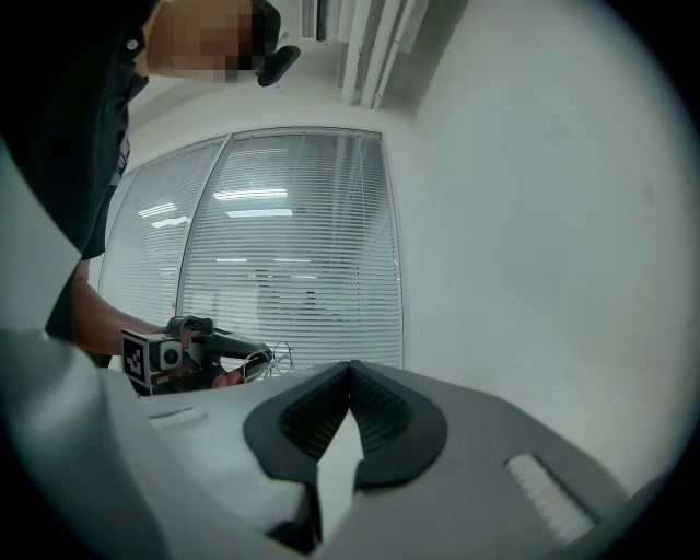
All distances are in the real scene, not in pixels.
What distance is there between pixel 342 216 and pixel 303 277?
1.125ft

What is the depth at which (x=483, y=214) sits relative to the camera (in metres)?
0.487

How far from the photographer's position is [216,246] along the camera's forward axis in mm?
654

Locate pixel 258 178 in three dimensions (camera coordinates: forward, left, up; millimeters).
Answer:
(756, 503, 542)

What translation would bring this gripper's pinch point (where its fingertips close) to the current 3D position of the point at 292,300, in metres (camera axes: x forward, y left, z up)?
(0.545, 0.231, -0.038)

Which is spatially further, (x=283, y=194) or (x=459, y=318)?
(x=283, y=194)

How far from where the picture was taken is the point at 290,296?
65.2 centimetres

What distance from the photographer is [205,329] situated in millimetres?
173

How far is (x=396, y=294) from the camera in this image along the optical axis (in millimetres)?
705

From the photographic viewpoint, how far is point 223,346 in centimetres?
16.5

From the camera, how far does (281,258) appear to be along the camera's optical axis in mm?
680

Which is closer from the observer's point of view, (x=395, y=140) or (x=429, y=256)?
(x=429, y=256)

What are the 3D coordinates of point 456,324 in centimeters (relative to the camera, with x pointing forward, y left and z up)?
(59.9, -43.4, -19.0)

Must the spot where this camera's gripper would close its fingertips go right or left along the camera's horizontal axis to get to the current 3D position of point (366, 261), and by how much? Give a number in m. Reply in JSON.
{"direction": "right", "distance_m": 0.078}

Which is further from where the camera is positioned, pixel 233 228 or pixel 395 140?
pixel 395 140

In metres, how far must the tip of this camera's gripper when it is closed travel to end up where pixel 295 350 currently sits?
0.595

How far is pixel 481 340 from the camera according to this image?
1.602 feet

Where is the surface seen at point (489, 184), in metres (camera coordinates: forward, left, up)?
(0.442, -0.496, 0.336)

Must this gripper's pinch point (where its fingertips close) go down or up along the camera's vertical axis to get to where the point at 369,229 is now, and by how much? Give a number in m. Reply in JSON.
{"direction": "up", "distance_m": 0.284}

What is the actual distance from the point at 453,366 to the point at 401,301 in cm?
35.3

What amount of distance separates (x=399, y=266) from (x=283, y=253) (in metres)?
0.507

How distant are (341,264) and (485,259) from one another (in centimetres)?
56.1

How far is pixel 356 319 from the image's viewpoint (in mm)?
666

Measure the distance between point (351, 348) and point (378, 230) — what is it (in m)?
0.544

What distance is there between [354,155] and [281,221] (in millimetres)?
595
